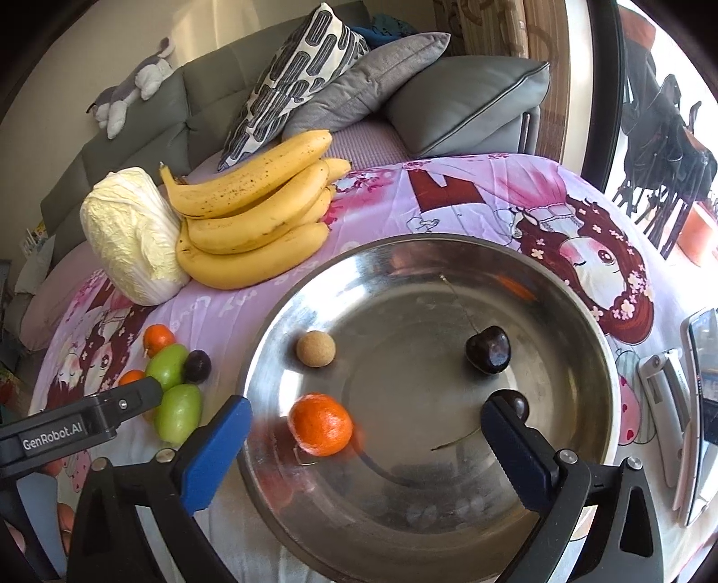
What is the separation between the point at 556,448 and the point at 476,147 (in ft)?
1.49

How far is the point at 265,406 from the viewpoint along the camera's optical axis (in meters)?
0.16

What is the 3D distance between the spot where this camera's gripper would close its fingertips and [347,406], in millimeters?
51

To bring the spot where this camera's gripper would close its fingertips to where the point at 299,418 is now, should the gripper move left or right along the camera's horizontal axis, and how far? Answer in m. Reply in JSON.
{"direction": "left", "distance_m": 0.036}

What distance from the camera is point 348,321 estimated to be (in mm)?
210

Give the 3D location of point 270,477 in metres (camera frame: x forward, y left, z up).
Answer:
(0.131, 0.053, -0.092)

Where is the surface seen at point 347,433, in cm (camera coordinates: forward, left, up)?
(14.1, 0.9, -6.4)

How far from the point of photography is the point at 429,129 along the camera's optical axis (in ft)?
1.19

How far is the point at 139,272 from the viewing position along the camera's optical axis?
0.710 feet

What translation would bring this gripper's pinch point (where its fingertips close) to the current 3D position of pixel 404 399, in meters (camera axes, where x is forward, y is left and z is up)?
(0.041, -0.025, -0.017)

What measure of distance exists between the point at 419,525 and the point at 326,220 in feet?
1.00

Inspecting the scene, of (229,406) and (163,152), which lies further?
(163,152)

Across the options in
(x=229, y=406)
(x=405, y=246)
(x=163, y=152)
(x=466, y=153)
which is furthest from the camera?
(x=163, y=152)

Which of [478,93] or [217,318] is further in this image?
[478,93]

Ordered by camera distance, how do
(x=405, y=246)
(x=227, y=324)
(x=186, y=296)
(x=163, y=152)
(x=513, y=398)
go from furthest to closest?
(x=163, y=152), (x=186, y=296), (x=227, y=324), (x=405, y=246), (x=513, y=398)

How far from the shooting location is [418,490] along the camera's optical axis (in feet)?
0.44

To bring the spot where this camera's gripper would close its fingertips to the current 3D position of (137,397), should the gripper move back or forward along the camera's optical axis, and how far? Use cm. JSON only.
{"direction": "back", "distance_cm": 2.0}

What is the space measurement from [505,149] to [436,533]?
1.796 feet

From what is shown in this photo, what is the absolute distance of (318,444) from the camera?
0.13 meters

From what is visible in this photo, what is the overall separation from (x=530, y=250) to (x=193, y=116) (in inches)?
48.83

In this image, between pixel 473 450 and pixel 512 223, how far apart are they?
0.22 metres

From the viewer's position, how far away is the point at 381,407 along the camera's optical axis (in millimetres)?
169

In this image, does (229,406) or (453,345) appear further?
(453,345)

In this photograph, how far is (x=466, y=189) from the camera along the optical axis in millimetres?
298

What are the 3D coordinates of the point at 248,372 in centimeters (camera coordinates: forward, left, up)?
(16.3, 7.3, -3.6)

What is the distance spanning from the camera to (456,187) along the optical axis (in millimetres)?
303
